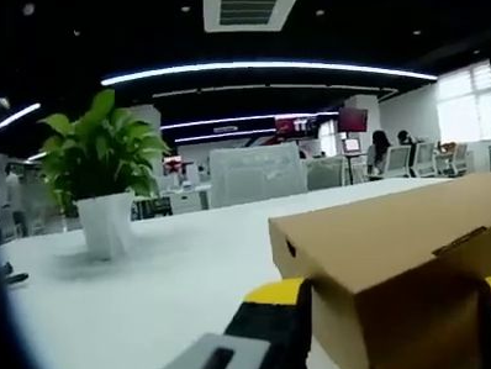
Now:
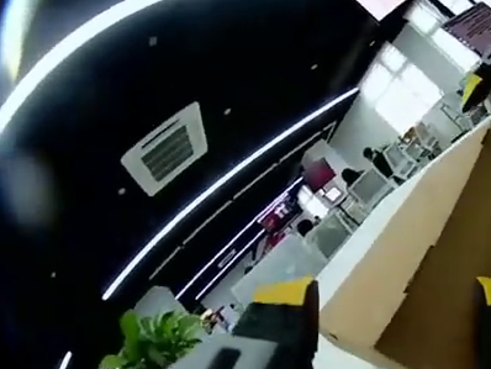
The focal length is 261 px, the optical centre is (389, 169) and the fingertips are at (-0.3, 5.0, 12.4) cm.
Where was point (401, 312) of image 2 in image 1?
[401, 279]
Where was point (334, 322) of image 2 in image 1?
[306, 236]
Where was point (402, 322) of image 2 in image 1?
[394, 289]
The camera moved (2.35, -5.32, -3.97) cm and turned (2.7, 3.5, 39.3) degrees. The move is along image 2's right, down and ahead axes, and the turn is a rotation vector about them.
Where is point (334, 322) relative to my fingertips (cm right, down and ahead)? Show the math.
In image 1: (306, 236)
Lens distortion: too large to triangulate
Estimated depth ≈ 19.6 cm
Right of the camera ≈ -4.8 cm
Down from the camera ≈ 13.4 cm
From the fingertips = (right, down, depth) - fingertips = (-4.8, 13.4, 19.6) - (-0.3, 5.0, 12.4) = (-4.5, 8.4, 7.2) cm
If I closed now, would that point be between the fingertips? no
